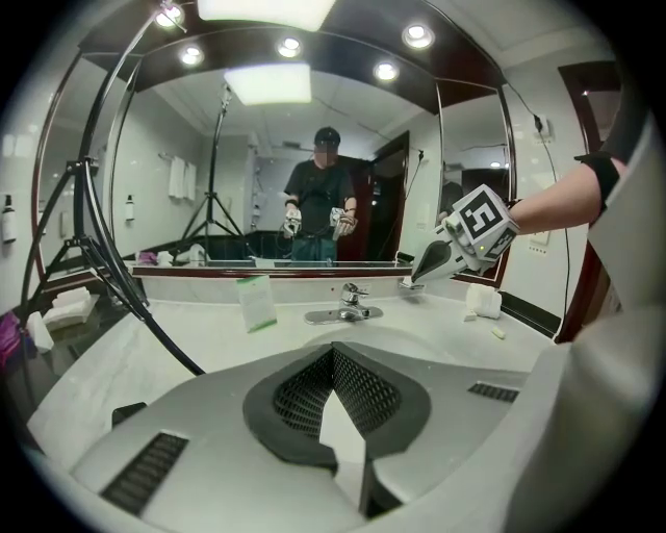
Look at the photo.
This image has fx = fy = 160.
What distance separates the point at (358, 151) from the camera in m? 1.73
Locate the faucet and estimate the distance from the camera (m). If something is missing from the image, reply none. (352, 303), 0.46 m
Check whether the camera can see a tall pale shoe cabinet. no
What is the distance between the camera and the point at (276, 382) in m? 0.06
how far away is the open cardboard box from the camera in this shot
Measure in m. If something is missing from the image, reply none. none
